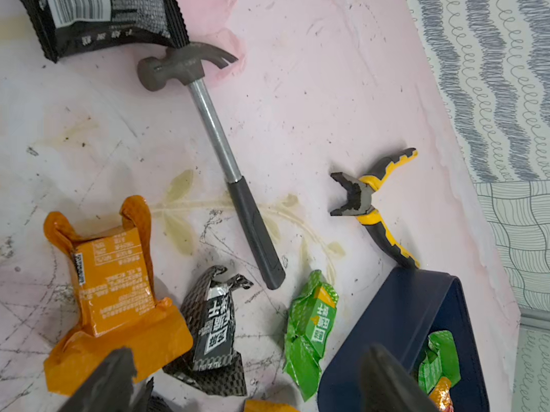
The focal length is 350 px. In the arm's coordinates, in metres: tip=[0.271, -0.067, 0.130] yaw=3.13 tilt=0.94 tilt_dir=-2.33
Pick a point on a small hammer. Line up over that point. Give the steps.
Small hammer: pixel (180, 66)
Spot straight below the gripper: (111, 311)
Offset right in the image: about 0.032 m
Offset up in the image: about 0.124 m
Image right, in the arm's axes = (cos(yaw), sin(yaw)) = (cos(3.13), sin(3.13)) = (-1.000, 0.012)
Image up, in the arm's axes = (-sin(yaw), cos(yaw)) = (-0.012, -1.000)
Move = offset right * image right + offset up * image up = 0.032 * (-1.000, 0.012) + 0.124 * (-0.012, -1.000) = (-0.033, -0.124) m
New position = tip + move = (0.271, -0.067) + (-0.033, -0.124) = (0.238, -0.191) m
Distance to move = sqrt((-0.033)^2 + (-0.124)^2) = 0.128 m
Lined up before the move (within 0.02 m)? 0.128 >= 0.02, so no
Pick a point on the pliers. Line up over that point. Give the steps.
Pliers: pixel (362, 188)
Spot straight below the gripper: (111, 311)
Offset right in the image: about 0.229 m
Offset up in the image: about 0.074 m
Image right, in the arm's axes = (cos(yaw), sin(yaw)) = (cos(3.13), sin(3.13)) = (-1.000, 0.012)
Image up, in the arm's axes = (-sin(yaw), cos(yaw)) = (-0.012, -1.000)
Move = offset right * image right + offset up * image up = 0.229 * (-1.000, 0.012) + 0.074 * (-0.012, -1.000) = (-0.230, -0.071) m
New position = tip + move = (0.271, -0.067) + (-0.230, -0.071) = (0.041, -0.138) m
Distance to move = sqrt((-0.230)^2 + (-0.071)^2) = 0.241 m
Lined up before the move (within 0.02 m)? 0.241 >= 0.02, so no
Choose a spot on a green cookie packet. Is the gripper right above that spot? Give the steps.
Green cookie packet: pixel (313, 305)
Spot straight below the gripper: (111, 311)
Offset right in the image: about 0.152 m
Offset up in the image: about -0.016 m
Image right, in the arm's axes = (cos(yaw), sin(yaw)) = (cos(3.13), sin(3.13)) = (-1.000, 0.012)
Image up, in the arm's axes = (-sin(yaw), cos(yaw)) = (-0.012, -1.000)
Move = offset right * image right + offset up * image up = 0.152 * (-1.000, 0.012) + (-0.016) * (-0.012, -1.000) = (-0.152, 0.018) m
New position = tip + move = (0.271, -0.067) + (-0.152, 0.018) = (0.119, -0.049) m
Distance to move = sqrt((-0.152)^2 + 0.018^2) = 0.153 m
Lined up (within 0.02 m)? 0.153 >= 0.02, so no
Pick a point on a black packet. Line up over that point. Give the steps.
Black packet: pixel (92, 8)
Spot straight below the gripper: (111, 311)
Offset right in the image: about -0.023 m
Offset up in the image: about 0.132 m
Image right, in the arm's axes = (cos(yaw), sin(yaw)) = (cos(3.13), sin(3.13)) = (-1.000, 0.012)
Image up, in the arm's axes = (-sin(yaw), cos(yaw)) = (-0.012, -1.000)
Move = offset right * image right + offset up * image up = -0.023 * (-1.000, 0.012) + 0.132 * (-0.012, -1.000) = (0.021, -0.132) m
New position = tip + move = (0.271, -0.067) + (0.021, -0.132) = (0.292, -0.199) m
Distance to move = sqrt(0.021^2 + (-0.132)^2) = 0.134 m
Lined up before the move (within 0.02 m)? 0.134 >= 0.02, so no
